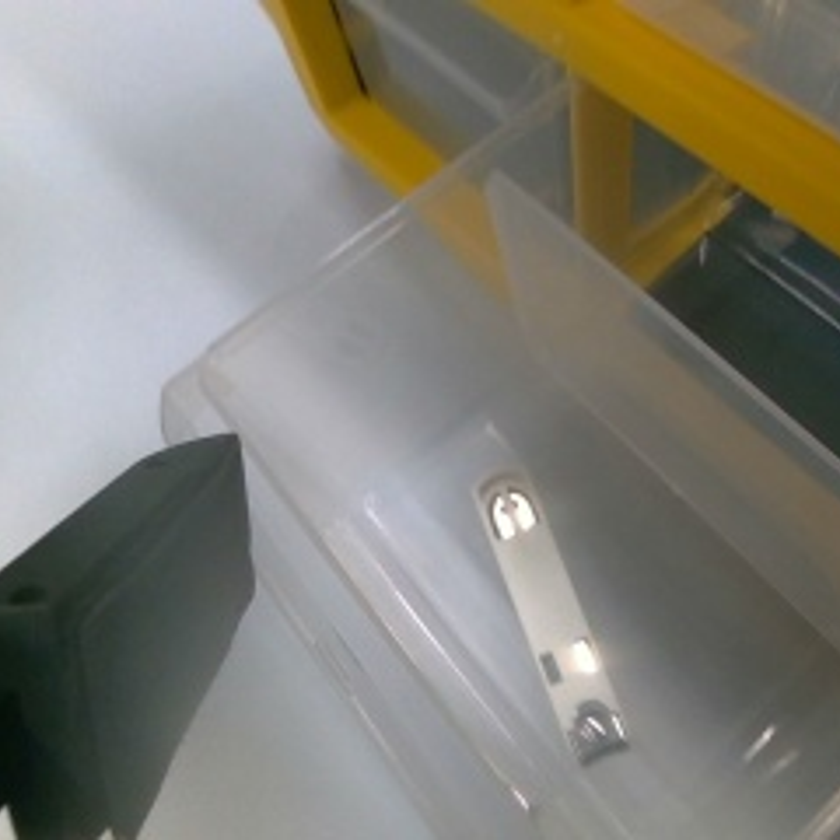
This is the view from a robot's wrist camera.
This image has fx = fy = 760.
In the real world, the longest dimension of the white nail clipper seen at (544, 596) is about 3.1 inches.
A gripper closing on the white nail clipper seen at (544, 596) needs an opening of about 0.6 inches.
